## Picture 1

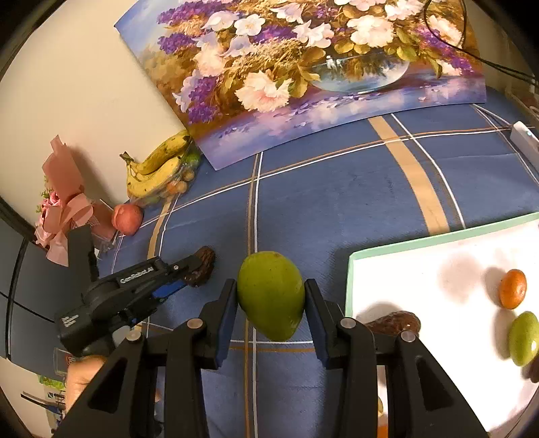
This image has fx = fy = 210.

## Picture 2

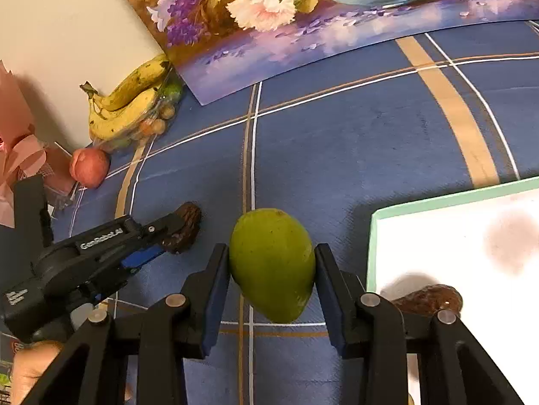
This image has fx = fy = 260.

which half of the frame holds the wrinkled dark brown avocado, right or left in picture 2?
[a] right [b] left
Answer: a
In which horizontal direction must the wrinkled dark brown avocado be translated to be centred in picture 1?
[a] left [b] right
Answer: a
